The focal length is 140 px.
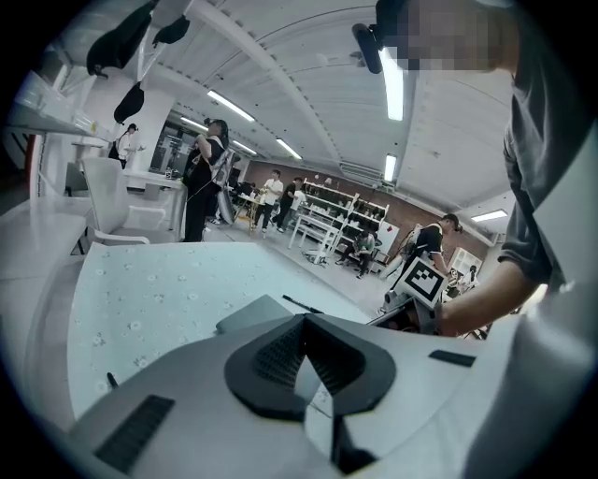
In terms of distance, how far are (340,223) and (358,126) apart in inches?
108.17

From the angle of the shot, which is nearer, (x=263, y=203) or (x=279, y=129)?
(x=263, y=203)

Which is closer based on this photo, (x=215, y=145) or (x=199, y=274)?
(x=199, y=274)

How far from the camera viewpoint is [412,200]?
3520mm

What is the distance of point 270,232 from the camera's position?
12.337ft

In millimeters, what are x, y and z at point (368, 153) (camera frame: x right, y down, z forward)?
(1694, -2238, 3018)

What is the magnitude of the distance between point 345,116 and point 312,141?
1618 mm

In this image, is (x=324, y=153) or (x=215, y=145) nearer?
(x=215, y=145)

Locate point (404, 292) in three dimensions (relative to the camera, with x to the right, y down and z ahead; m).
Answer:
(0.164, 0.079, 0.189)

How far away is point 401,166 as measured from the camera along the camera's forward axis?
8.395ft

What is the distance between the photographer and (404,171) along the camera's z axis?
106.60 inches

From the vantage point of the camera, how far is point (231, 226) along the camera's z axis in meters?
2.91

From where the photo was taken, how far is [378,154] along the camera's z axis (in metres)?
2.85

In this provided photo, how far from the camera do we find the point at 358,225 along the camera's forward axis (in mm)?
4129

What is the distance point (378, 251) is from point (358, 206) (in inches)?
58.65

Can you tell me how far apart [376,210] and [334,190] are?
1467mm

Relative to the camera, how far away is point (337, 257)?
395.7 cm

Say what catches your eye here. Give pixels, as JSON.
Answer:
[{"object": "white chair", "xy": [102, 202]}]
